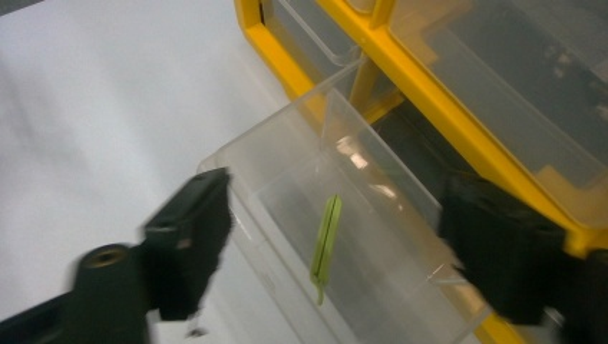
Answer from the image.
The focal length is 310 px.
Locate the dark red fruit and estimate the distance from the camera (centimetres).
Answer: No dark red fruit in view.
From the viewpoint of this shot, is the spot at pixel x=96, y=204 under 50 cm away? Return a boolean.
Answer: True
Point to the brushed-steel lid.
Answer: Not in this picture.
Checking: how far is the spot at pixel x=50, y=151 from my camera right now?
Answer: 24.5 cm.
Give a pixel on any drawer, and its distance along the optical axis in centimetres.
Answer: x=287, y=144, 18.5 cm
